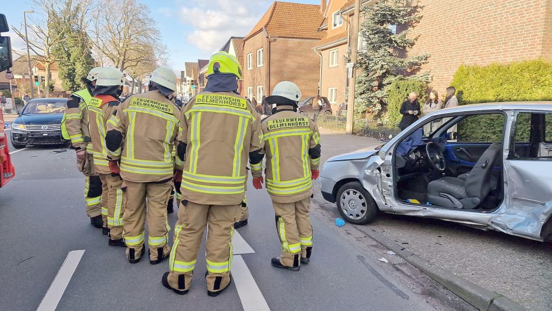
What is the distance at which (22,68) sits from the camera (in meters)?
60.9

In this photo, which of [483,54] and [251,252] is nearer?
[251,252]

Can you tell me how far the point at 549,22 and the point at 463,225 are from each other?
27.1ft

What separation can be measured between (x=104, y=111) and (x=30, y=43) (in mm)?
34830

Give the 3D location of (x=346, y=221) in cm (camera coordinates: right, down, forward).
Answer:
(101, 94, 512)

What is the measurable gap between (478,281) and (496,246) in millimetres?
1032

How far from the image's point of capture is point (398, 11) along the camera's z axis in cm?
1510

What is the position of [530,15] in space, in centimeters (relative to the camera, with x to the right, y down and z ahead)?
(714, -392, 1010)

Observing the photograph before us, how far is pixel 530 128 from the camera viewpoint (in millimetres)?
4332

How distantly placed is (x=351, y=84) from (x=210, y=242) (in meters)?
12.1

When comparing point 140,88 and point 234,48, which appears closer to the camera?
point 234,48

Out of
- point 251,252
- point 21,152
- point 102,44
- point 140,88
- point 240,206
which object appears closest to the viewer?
point 240,206

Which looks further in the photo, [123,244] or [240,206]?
[123,244]

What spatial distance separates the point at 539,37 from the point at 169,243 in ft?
36.0

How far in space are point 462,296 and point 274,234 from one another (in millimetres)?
2244

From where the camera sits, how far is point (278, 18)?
30.9m

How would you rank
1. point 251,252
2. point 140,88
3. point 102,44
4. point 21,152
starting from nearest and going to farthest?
point 251,252, point 21,152, point 102,44, point 140,88

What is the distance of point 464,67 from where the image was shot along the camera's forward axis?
448 inches

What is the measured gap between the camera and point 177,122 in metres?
3.59

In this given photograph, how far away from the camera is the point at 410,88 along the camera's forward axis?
13742 mm

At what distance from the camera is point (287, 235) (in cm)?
355

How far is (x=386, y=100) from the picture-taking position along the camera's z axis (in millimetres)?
15570

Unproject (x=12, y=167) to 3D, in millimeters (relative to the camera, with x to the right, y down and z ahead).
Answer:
(-4128, 194, 5645)
